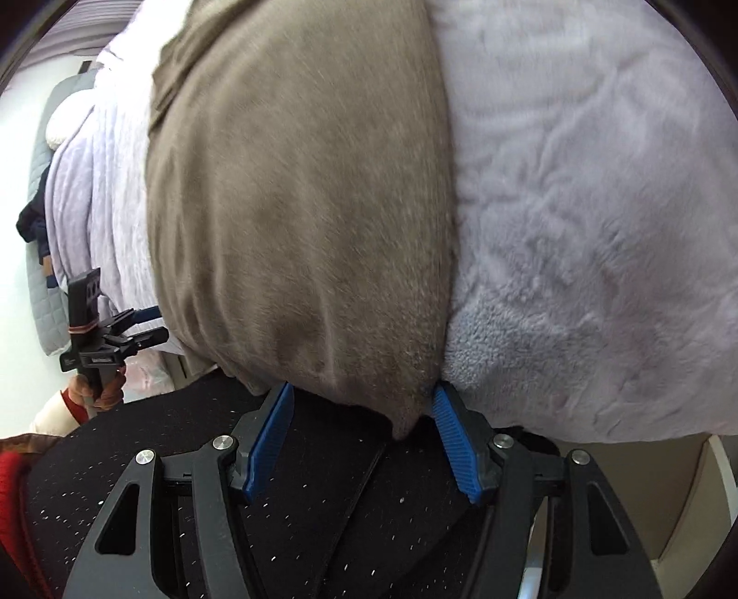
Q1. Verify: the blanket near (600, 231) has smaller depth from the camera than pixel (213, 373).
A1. Yes.

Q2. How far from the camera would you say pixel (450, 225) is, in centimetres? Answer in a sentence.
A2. Along the camera's viewing axis, pixel (450, 225) is 8.8 centimetres out.

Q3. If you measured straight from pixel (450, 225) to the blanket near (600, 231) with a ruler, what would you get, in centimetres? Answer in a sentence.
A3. The distance from pixel (450, 225) to the blanket near (600, 231) is 4.9 centimetres.

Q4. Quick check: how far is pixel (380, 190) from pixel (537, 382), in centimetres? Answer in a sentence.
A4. The actual distance between pixel (380, 190) and pixel (537, 382) is close to 9.3 centimetres.

